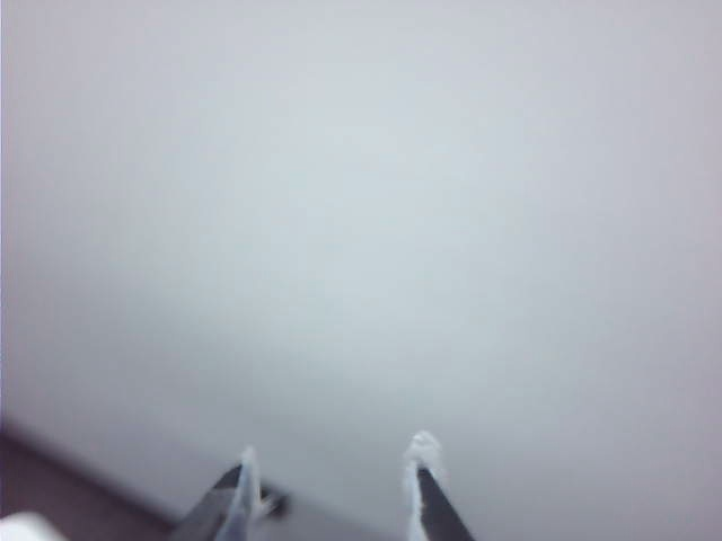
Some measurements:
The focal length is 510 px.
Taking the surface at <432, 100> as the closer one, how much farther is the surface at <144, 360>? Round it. 0.47 m.
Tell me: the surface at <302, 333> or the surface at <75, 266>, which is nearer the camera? The surface at <302, 333>.
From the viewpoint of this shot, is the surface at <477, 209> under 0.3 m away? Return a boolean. False
